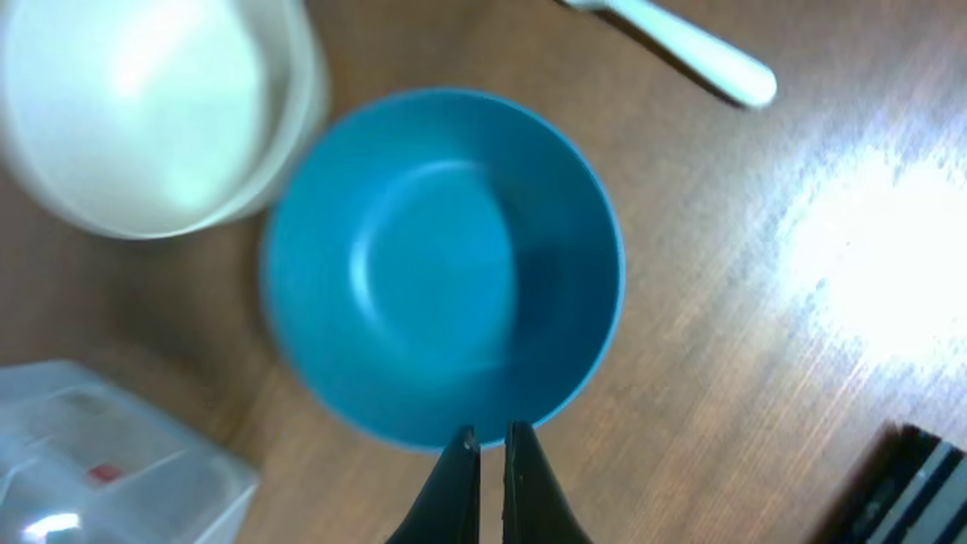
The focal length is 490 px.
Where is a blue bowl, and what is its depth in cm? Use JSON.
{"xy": [444, 256], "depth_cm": 28.9}
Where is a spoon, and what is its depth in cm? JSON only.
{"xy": [741, 76], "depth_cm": 26.4}
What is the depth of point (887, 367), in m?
0.266
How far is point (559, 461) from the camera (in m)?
0.289
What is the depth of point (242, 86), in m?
0.305
